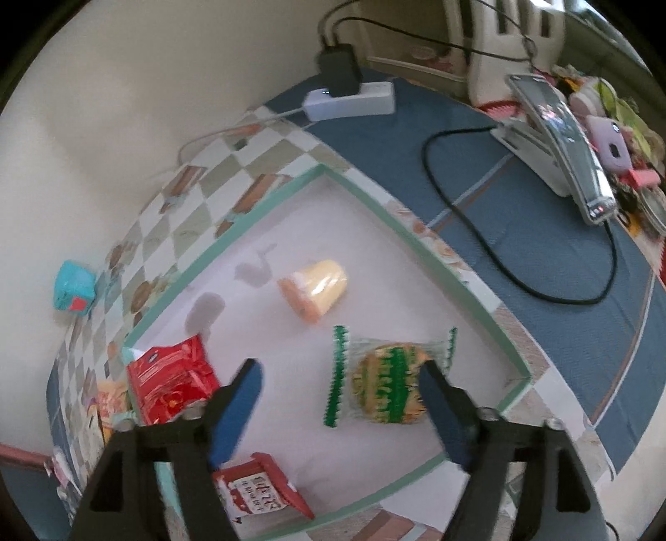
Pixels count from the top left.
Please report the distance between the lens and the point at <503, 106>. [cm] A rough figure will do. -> Looks like 22 centimeters.
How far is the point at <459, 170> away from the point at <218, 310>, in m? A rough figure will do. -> Approximately 0.26 meters.
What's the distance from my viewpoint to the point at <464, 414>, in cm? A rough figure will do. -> Depth: 7 centimeters.
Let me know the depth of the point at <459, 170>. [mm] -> It's 201 millimeters away.
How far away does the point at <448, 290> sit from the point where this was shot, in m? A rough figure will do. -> Looks like 0.16 meters.
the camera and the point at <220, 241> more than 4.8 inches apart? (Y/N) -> Y.
